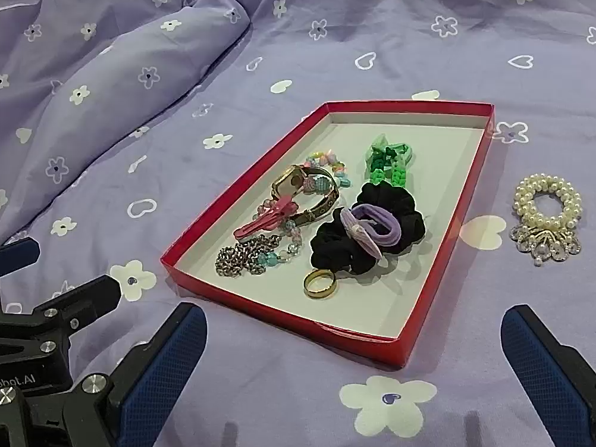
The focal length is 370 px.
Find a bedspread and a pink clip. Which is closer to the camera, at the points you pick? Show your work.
Bedspread: pixel (90, 82), depth ≈ 52.3 cm
Pink clip: pixel (282, 208), depth ≈ 29.4 cm
Depths: 29.4 < 52.3
Answer: pink clip
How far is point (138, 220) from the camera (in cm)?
36.0
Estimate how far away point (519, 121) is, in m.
0.361
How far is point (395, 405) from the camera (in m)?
0.145
